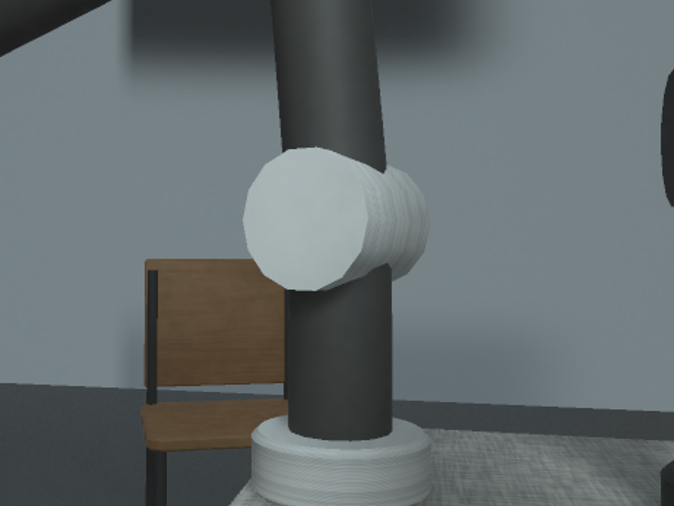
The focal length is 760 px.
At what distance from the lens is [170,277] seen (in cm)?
204.0

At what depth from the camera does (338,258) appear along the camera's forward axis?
15.77 inches

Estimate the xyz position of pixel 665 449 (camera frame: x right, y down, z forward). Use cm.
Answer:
(22.7, 13.7, 56.6)

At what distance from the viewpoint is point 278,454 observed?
0.408 metres

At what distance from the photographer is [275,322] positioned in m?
2.124

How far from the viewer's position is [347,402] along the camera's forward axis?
16.48 inches

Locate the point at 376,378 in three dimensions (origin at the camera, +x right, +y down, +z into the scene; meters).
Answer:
(0.020, 0.069, 0.426)

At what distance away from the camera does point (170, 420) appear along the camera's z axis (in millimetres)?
1828

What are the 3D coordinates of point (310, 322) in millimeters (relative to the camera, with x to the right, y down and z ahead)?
(-16, 38, 423)

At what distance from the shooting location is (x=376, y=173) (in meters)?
0.427

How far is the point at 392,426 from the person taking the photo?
447mm

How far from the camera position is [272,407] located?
2017 millimetres
